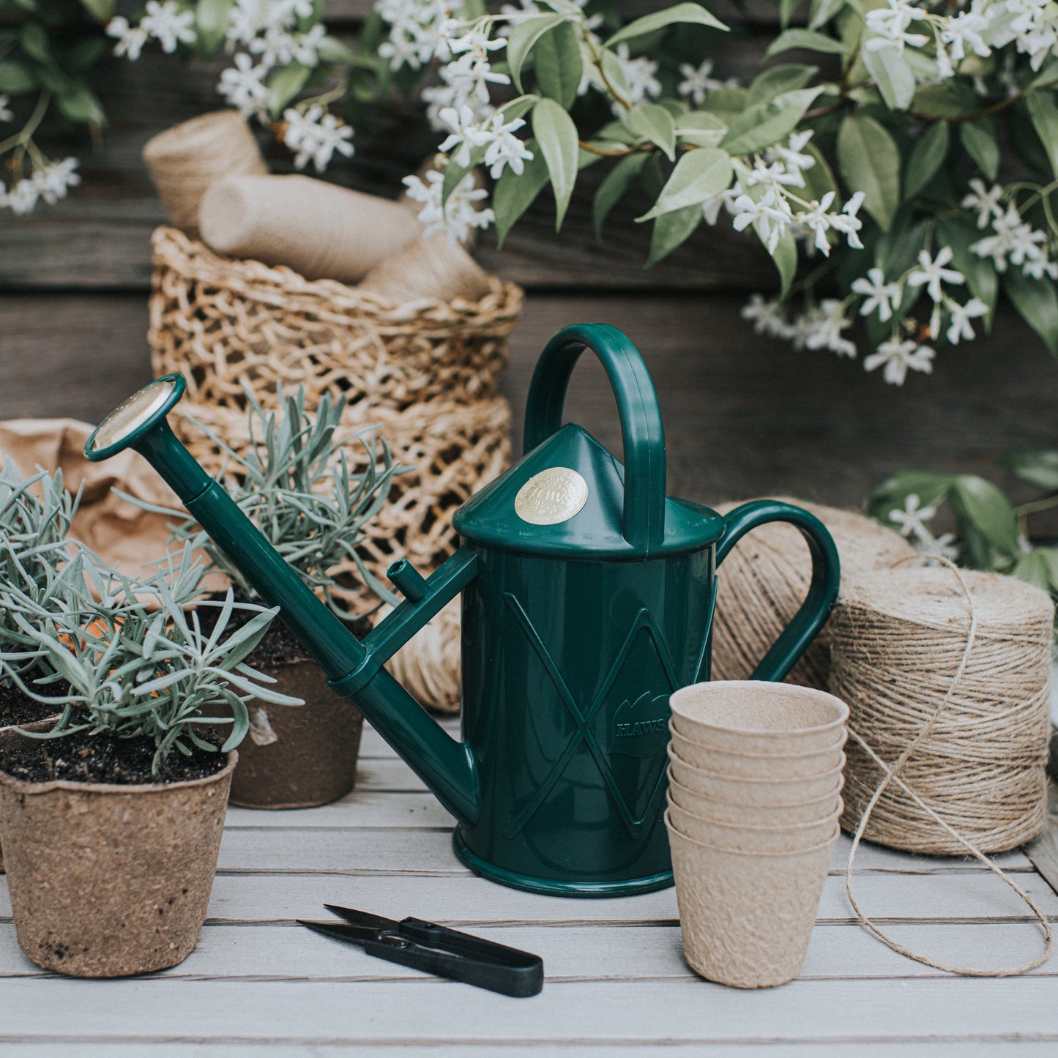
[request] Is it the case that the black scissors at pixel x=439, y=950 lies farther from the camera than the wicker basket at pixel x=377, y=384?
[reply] no
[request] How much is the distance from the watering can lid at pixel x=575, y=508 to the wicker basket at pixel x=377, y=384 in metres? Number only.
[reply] 0.232
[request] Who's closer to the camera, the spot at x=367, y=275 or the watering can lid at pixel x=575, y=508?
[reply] watering can lid at pixel x=575, y=508
